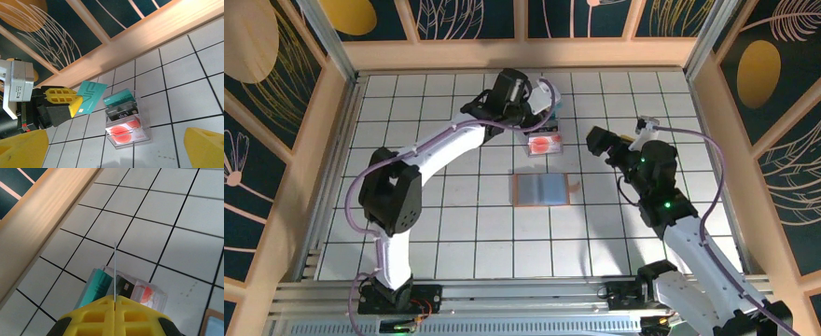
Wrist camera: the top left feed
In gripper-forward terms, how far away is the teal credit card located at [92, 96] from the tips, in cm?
16.4 centimetres
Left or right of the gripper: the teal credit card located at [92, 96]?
left
